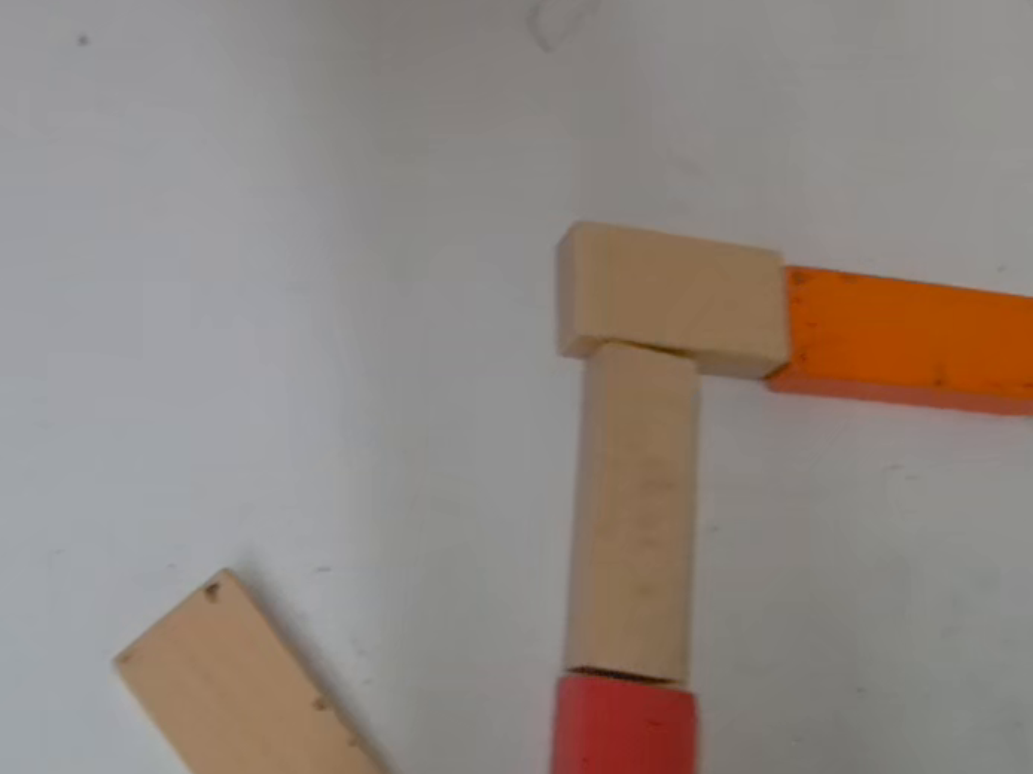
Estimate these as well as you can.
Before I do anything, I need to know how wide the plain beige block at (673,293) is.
3.0 centimetres

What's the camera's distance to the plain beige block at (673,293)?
26.0 centimetres

